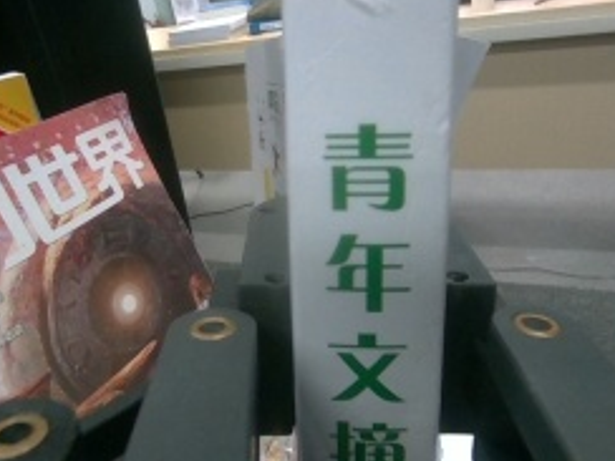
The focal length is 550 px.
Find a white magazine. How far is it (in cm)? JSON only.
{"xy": [374, 240], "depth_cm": 6.8}
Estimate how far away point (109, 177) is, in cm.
29.4
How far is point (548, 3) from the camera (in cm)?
131.8
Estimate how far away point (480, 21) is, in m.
1.306
